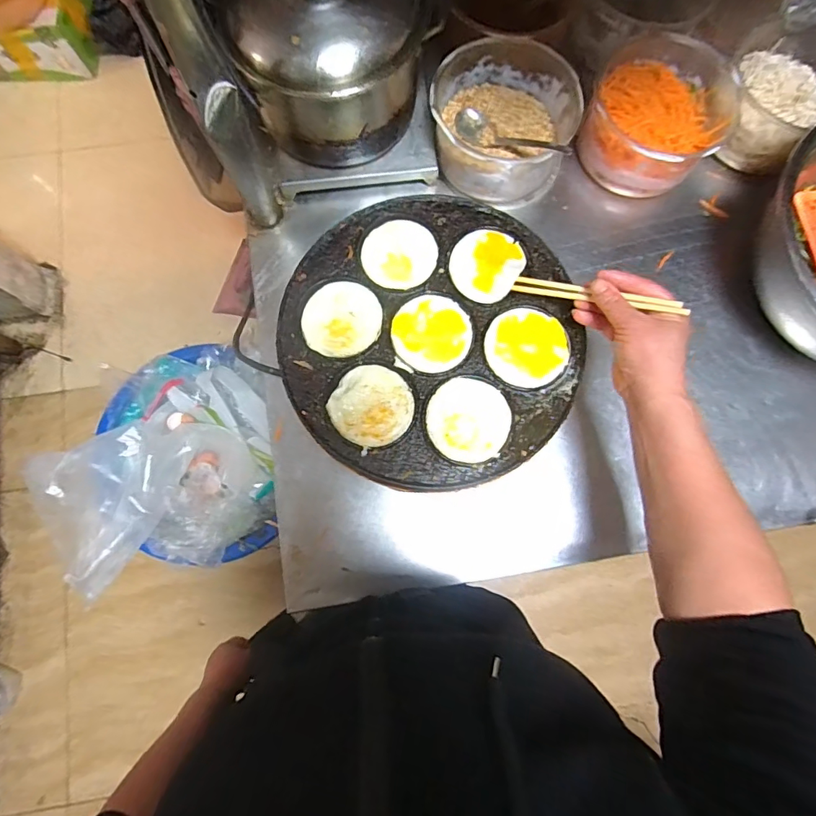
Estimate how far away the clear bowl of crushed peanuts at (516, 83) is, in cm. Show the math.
Opposite edges: (505, 36), (505, 207)
True size ≈ 21.8 cm
Size in pixels = 207 - 36 = 171 px
Focal length ≈ 470 px
Distance from the camera = focal length × true size / size in pixels = 470 × 21.8 / 171 = 59.9 cm
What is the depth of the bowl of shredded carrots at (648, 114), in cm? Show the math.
Opposite edges: (654, 32), (654, 197)
True size ≈ 21.5 cm
Size in pixels = 197 - 32 = 165 px
Distance from the camera = focal length × true size / size in pixels = 470 × 21.5 / 165 = 61.2 cm
